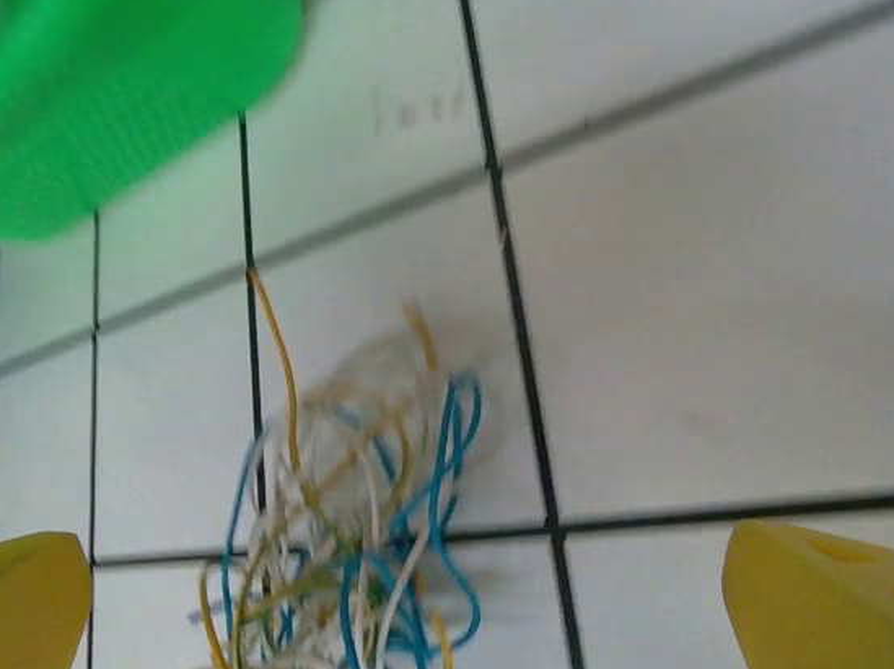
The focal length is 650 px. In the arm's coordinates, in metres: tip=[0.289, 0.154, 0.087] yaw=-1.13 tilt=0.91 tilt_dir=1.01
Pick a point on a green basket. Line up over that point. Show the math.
Green basket: pixel (54, 59)
Going straight down, the gripper lands at: (585, 535)
Offset right in the image ≈ -0.096 m
Offset up in the image ≈ 0.120 m
Image right, in the arm's axes = (cos(yaw), sin(yaw)) = (cos(-1.13), sin(-1.13)) = (0.427, -0.904)
Image up, in the arm's axes = (-sin(yaw), cos(yaw)) = (0.904, 0.427)
Move = offset right · image right + offset up · image up = -0.096 · (0.427, -0.904) + 0.120 · (0.904, 0.427) = (0.067, 0.138) m
Goal = tip + move = (0.289, 0.154) + (0.067, 0.138) = (0.356, 0.292) m
Distance to move = √(0.067² + 0.138²) = 0.153 m
Lined up already (within 0.02 m)? 0.153 ≥ 0.02, so no
